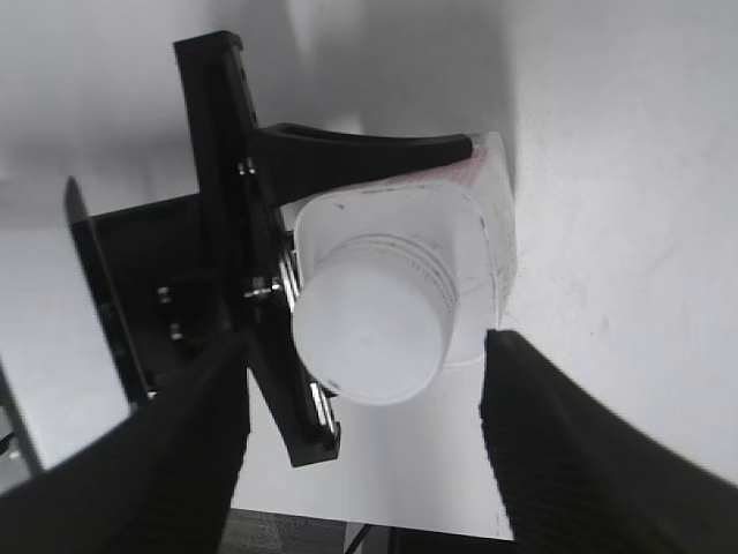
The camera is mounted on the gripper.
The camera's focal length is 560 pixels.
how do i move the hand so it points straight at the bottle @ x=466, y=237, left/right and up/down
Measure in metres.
right by 0.029, up by 0.012
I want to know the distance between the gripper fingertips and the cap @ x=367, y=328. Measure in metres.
0.022
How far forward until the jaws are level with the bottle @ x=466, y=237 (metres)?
0.048
